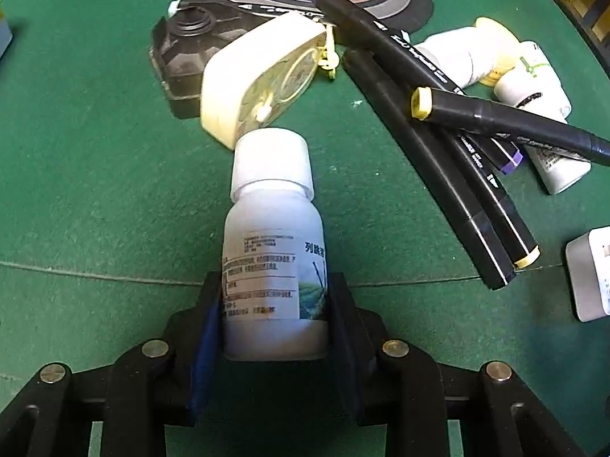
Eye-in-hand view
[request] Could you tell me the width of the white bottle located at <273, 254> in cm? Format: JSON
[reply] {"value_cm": 3.2}
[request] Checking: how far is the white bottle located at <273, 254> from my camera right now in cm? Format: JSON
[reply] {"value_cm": 10.1}
